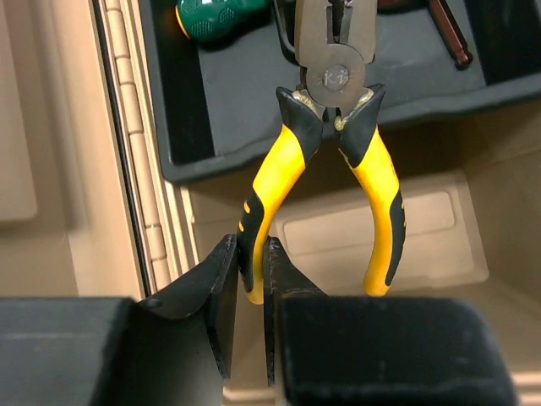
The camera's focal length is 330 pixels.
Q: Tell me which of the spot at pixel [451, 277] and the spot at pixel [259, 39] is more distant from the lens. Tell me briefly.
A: The spot at pixel [451, 277] sits farther back.
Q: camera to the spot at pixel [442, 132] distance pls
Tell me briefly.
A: Close to 12.0 inches.
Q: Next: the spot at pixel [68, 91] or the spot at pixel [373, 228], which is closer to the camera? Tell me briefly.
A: Pretty sure it's the spot at pixel [68, 91].
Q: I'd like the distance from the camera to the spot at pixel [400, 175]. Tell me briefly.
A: Roughly 12.7 inches.
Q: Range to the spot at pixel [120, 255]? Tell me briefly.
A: The depth is 7.5 inches.
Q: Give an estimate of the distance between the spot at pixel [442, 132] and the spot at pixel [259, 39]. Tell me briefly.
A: Around 7.5 inches.
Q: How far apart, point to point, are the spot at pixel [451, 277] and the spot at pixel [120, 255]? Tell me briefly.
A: It comes to 11.3 inches.
